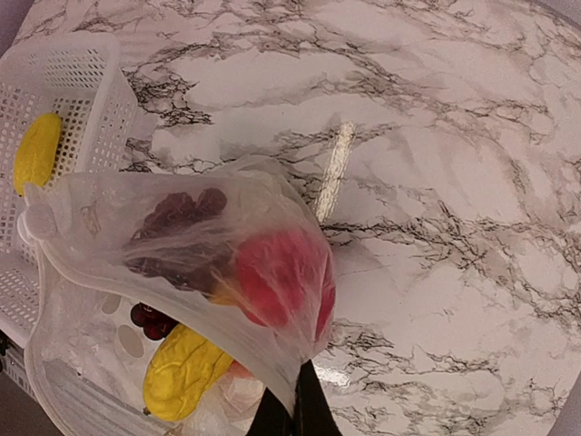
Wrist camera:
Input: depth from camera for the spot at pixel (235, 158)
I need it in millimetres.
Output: 325 mm
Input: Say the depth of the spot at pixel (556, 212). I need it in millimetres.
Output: 268 mm
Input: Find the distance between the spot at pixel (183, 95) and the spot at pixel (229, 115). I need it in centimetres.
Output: 6.6 cm
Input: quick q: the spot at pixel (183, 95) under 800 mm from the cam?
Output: yes
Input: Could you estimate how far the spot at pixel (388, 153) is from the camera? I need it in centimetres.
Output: 30.1 cm
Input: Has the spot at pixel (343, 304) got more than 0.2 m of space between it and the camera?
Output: yes
